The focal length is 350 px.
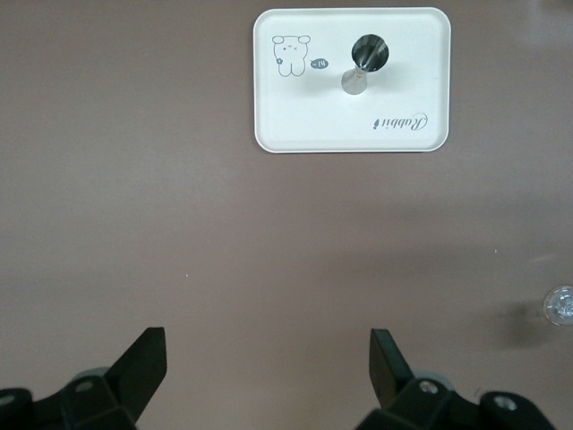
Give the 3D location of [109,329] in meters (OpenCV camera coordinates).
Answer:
(-0.306, 0.188, 0.586)

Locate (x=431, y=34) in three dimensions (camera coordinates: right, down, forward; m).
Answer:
(0.226, -0.292, 0.545)

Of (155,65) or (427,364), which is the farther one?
(427,364)

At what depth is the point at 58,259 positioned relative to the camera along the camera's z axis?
0.576m

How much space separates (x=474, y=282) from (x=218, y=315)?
1.428 feet

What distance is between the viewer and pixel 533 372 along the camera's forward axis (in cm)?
59.5

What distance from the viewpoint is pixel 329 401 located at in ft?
1.961

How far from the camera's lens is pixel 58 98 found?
1.817 ft

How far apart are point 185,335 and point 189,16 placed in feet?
1.705

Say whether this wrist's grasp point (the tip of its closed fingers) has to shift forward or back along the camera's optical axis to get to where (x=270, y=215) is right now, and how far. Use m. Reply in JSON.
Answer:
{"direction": "forward", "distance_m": 0.406}

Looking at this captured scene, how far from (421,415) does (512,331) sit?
621 mm

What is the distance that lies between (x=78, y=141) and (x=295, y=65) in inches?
14.60

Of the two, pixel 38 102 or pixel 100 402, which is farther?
pixel 38 102

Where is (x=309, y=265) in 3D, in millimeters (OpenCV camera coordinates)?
(33, 78, 578)

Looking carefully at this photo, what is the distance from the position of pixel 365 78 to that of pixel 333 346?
443 millimetres

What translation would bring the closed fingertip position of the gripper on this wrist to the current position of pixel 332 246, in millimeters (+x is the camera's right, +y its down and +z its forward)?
(82, -16, 411)

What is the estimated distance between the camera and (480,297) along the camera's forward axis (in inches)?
22.96

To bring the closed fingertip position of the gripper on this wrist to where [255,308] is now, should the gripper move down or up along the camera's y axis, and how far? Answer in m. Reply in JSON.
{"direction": "down", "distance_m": 0.089}

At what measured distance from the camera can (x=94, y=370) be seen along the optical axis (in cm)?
59.3

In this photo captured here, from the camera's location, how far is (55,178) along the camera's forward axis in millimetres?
565

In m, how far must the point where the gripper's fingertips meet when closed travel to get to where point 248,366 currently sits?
0.473

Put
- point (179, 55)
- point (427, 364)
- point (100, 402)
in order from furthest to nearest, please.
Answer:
1. point (427, 364)
2. point (179, 55)
3. point (100, 402)

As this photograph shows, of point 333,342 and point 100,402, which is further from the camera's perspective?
point 333,342

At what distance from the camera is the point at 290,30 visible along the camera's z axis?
1.787 ft

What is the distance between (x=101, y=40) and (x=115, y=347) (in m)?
0.504

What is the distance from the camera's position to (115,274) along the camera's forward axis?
1.899ft

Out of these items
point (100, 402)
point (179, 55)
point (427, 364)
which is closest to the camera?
point (100, 402)
